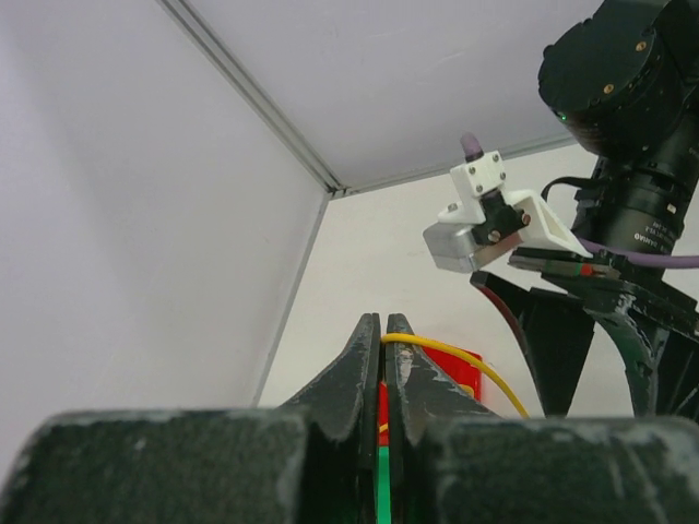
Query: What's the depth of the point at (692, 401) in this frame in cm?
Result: 22.5
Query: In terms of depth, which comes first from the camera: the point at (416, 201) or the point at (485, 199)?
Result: point at (485, 199)
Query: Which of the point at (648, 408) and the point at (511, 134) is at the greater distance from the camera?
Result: point at (511, 134)
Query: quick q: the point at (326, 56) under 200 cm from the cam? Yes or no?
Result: yes
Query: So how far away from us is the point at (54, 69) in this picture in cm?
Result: 63.5
